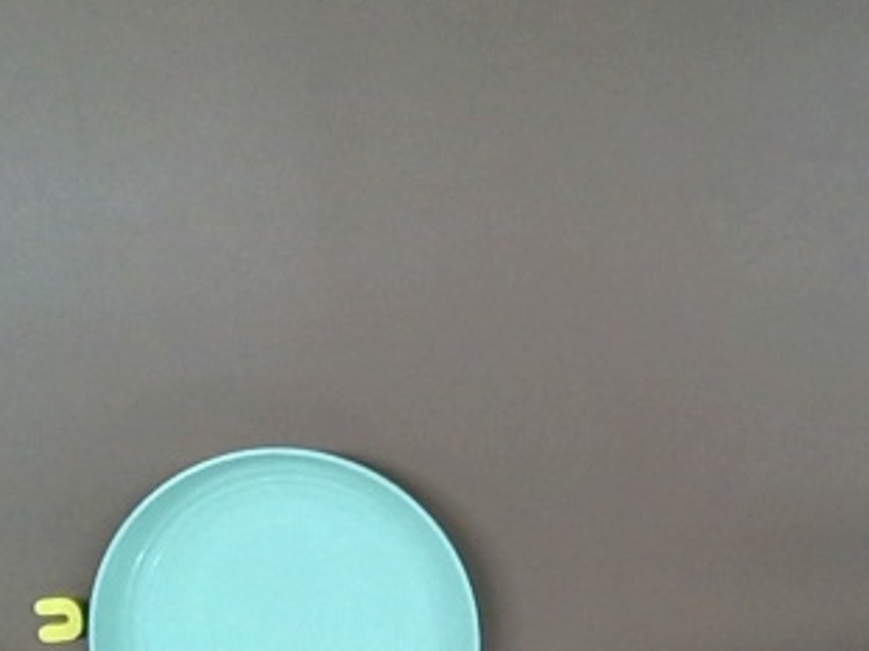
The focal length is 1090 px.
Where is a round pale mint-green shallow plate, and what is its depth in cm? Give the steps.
Location: (289, 638)
Edge pixels: (88, 637), (479, 637)
Size in the image = 479 − 88 = 391 px
Actual size ≈ 19.8 cm
Distance = focal length × actual size / size in the image = 1090 × 19.8 / 391 = 55.2 cm
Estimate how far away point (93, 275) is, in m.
0.542
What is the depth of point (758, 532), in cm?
55.9
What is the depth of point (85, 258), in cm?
54.1
